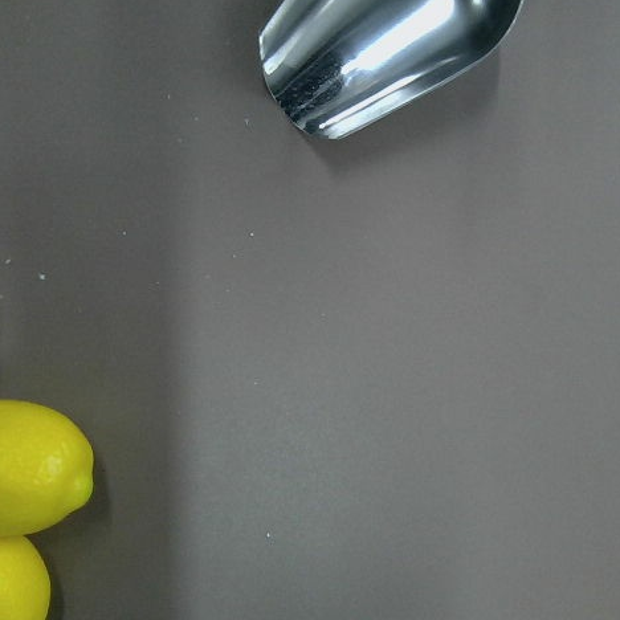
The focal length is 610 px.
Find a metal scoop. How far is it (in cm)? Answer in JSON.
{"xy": [349, 51], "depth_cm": 32.5}
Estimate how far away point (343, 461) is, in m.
0.371
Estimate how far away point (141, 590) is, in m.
0.368
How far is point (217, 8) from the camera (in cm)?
33.8
